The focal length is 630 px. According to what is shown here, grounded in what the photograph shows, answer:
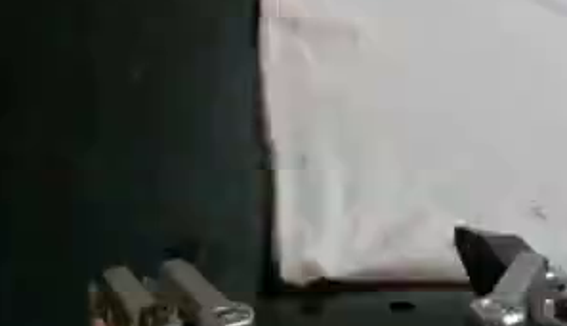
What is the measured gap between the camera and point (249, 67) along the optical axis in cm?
32.0

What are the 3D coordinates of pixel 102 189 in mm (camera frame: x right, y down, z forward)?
(-74, 10, 265)

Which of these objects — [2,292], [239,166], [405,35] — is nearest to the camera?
[2,292]

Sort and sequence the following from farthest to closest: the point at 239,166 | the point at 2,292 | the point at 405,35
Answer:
the point at 405,35 > the point at 239,166 > the point at 2,292

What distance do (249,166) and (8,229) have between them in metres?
0.10

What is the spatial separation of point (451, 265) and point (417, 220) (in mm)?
24

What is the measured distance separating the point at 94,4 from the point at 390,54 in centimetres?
16.1

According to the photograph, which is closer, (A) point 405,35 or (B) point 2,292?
(B) point 2,292

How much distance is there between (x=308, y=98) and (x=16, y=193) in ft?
0.45

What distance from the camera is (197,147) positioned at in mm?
285

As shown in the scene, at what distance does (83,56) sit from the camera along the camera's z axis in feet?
1.01

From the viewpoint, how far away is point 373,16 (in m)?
0.36

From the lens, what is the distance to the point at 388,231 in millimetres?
269

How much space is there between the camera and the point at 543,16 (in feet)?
1.27

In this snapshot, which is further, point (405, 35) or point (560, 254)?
point (405, 35)

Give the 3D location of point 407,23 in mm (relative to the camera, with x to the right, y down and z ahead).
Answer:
(73, -82, 361)

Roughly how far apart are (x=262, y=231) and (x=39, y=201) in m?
0.09

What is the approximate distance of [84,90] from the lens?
0.29 metres

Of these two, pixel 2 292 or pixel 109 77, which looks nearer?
pixel 2 292

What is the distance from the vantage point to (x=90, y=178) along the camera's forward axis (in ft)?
0.88

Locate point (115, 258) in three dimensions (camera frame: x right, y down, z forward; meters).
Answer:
(-0.063, 0.035, 0.247)

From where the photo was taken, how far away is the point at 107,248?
0.25 m
